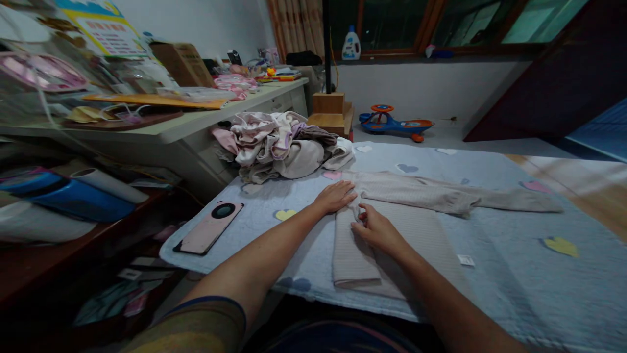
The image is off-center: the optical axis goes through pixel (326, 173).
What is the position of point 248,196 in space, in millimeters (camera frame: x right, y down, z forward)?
(-243, 95, 475)

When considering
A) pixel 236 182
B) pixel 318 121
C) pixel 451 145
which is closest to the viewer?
pixel 236 182

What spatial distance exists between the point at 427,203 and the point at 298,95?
1.210 meters

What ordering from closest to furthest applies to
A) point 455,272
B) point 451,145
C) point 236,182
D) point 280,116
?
point 455,272
point 280,116
point 236,182
point 451,145

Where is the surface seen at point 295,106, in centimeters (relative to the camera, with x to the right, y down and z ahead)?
(-22.2, -64.8, 109.3)

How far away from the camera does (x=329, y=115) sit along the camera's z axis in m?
0.922

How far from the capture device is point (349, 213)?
1.331 ft

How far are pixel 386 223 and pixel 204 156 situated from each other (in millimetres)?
569

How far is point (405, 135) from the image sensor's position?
6.172ft

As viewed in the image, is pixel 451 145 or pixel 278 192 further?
pixel 451 145

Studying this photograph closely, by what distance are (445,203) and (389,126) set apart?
5.796 ft

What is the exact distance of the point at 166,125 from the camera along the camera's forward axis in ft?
1.245

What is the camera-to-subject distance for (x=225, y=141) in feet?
1.516

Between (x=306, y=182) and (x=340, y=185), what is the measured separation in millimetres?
124

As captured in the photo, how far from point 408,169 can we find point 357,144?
29.3 cm

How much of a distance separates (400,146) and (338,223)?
55.8cm

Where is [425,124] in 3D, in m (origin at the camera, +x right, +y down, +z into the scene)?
(1.147, -0.763, 1.760)

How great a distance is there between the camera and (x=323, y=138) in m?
0.515

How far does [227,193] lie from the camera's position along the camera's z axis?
1.612ft

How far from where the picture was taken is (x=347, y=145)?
54.6 cm

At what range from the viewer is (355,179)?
0.517 meters

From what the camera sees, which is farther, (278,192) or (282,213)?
(278,192)

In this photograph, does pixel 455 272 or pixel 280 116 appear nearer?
pixel 455 272
